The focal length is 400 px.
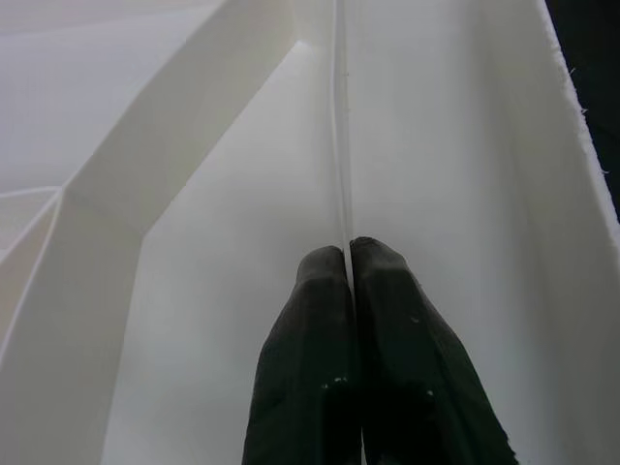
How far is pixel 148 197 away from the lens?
130 millimetres

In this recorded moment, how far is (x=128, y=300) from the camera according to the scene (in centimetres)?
12.9

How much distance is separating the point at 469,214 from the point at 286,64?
0.088 meters

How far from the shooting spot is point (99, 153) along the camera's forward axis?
0.131 metres

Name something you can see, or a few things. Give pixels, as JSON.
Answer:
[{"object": "thin upright rib", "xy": [341, 125]}]

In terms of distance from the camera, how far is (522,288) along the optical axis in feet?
0.347

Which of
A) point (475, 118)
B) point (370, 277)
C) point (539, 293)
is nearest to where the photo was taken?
point (370, 277)

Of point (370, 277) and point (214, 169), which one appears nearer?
point (370, 277)

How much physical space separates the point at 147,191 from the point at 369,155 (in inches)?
2.93

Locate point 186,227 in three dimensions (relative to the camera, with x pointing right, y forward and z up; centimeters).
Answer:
(-4.5, 13.8, 0.1)

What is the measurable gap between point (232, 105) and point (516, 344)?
0.120 m

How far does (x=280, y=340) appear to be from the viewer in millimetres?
65

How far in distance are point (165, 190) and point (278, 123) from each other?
0.045 metres

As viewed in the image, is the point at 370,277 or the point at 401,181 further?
the point at 401,181

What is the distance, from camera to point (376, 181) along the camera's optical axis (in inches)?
5.01

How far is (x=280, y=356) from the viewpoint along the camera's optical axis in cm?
6.3

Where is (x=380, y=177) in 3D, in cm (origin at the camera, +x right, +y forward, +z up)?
(2.1, 12.8, 1.7)

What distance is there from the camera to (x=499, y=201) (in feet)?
0.387
